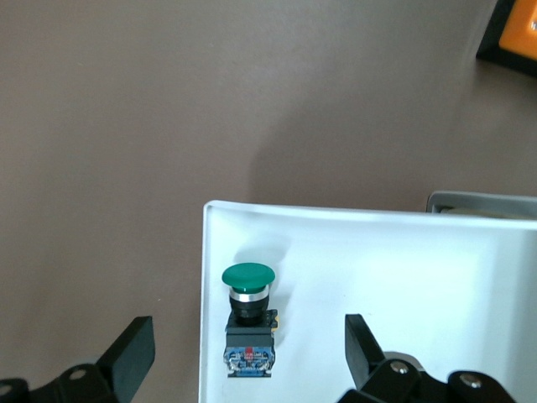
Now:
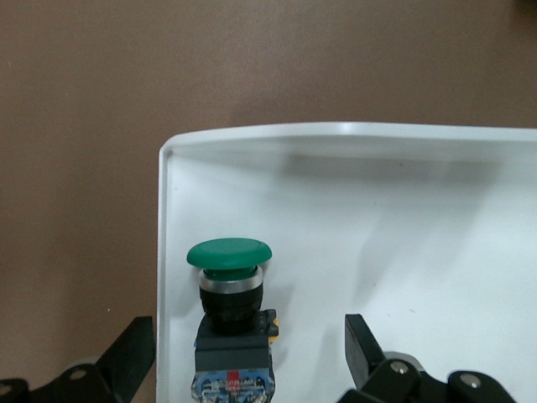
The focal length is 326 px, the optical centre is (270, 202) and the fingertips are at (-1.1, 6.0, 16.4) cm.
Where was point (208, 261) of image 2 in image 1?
[234, 281]
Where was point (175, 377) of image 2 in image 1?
[213, 349]
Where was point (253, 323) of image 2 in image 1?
[262, 319]
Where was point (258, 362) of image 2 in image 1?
[264, 343]
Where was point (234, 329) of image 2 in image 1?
[249, 322]
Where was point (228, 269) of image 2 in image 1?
[247, 287]
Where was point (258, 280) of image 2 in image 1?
[266, 292]
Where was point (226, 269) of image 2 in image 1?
[246, 288]
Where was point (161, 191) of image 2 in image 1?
[204, 229]
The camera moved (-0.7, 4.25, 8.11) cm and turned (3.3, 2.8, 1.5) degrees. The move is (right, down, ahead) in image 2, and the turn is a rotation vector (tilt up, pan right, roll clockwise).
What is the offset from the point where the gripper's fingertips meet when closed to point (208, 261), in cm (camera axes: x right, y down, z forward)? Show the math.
Same point in image 1: (234, 281)
Lens distortion: small
Without the rotation = (234, 281) rotated by (-3.3, -2.8, -1.5) degrees = (219, 303)
Shift in y = 303 - 261 = 42 px
Pixels from centre = 303 - 202 = 101 px
Depth = (focal length * move down - pixels from centre * move ahead) / shift = (326 * 4.25 - 101 * 8.11) / 42 = (1385.5 - 819.11) / 42 = 566.39 / 42 = 13.5 cm
Right of the camera = (x - centre x) * depth / focal length = (208 - 270) * 13.5 / 326 = -2.6 cm
Down from the camera = (y - centre y) * depth / focal length = (261 - 202) * 13.5 / 326 = 2.4 cm
From the fingertips = (right, down, depth) - fingertips = (-2.6, 2.4, 13.5) - (-1.1, 6.0, 16.4) = (-1.5, -3.6, -2.9) cm
Between the fingers? no
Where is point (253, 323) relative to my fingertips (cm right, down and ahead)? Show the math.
Same point in image 1: (262, 319)
Lens distortion: small
Without the rotation = (262, 319) rotated by (-3.3, -2.8, -1.5) degrees = (249, 341)
Shift in y = 341 - 323 = 18 px
Pixels from centre = 341 - 202 = 139 px
Depth = (focal length * move down - pixels from centre * move ahead) / shift = (326 * 4.25 - 139 * 8.11) / 18 = (1385.5 - 1127.29) / 18 = 258.21 / 18 = 14.3 cm
Right of the camera = (x - centre x) * depth / focal length = (253 - 270) * 14.3 / 326 = -0.7 cm
Down from the camera = (y - centre y) * depth / focal length = (323 - 202) * 14.3 / 326 = 5.3 cm
From the fingertips = (right, down, depth) - fingertips = (-0.7, 5.3, 14.3) - (-1.1, 6.0, 16.4) = (0.4, -0.7, -2.1) cm
Between the fingers? yes
